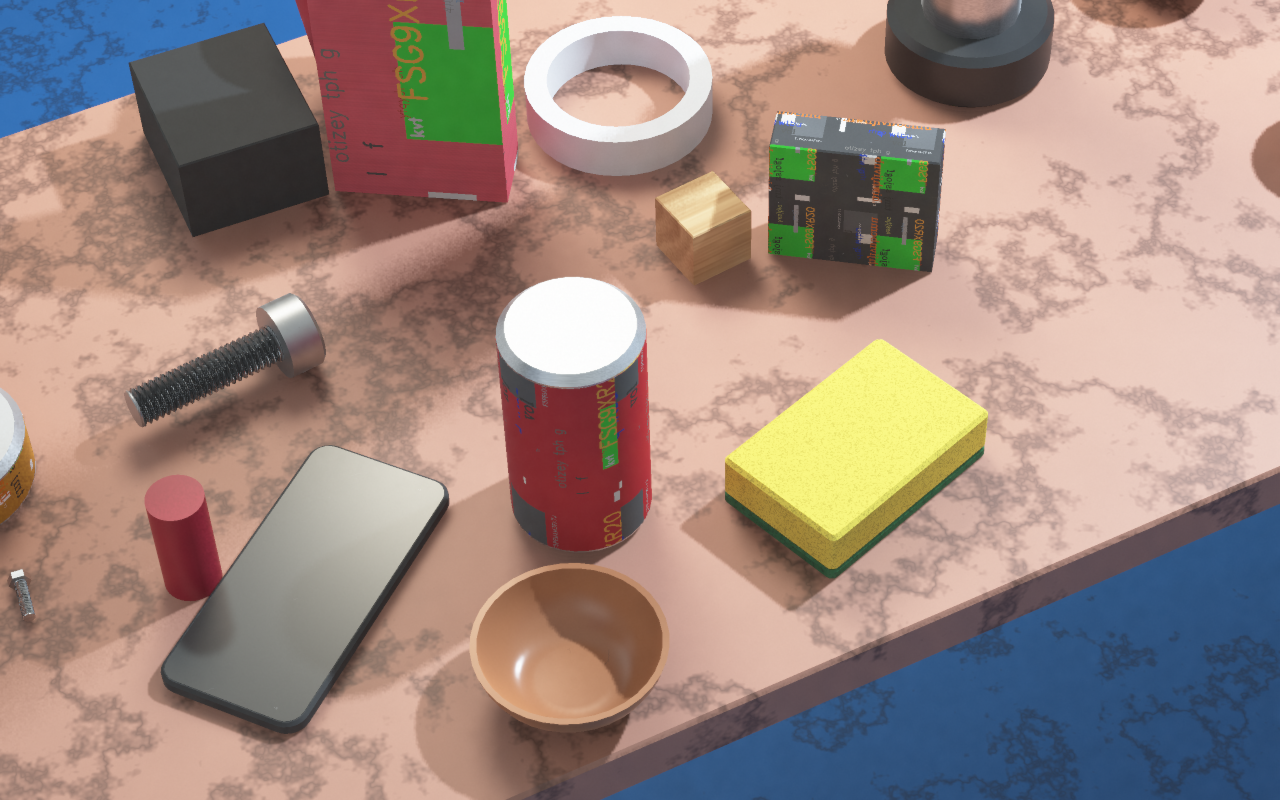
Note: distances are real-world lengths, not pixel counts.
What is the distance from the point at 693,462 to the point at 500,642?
0.475ft

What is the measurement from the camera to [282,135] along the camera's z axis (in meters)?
1.394

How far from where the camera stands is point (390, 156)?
141.3 centimetres

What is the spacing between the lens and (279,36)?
8.026 feet

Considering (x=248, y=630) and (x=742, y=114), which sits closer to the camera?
(x=248, y=630)

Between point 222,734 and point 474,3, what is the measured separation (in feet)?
1.224

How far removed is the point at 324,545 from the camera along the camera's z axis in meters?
1.270

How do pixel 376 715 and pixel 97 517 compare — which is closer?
pixel 376 715

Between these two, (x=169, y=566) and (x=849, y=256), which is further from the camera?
(x=849, y=256)

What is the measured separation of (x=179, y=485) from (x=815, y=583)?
0.291 meters

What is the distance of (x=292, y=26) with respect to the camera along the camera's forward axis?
2455mm

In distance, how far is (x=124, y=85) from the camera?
2.408 meters

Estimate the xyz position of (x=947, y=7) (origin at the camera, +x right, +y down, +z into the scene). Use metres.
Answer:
(0.161, -0.206, 1.443)

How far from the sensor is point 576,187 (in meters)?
1.435

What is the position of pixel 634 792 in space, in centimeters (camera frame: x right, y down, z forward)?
(-0.4, 27.2, 190.7)

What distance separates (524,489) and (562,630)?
67 millimetres

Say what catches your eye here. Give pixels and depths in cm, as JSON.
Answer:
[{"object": "phone", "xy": [305, 589], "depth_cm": 125.3}]

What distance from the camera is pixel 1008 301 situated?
1.373 meters
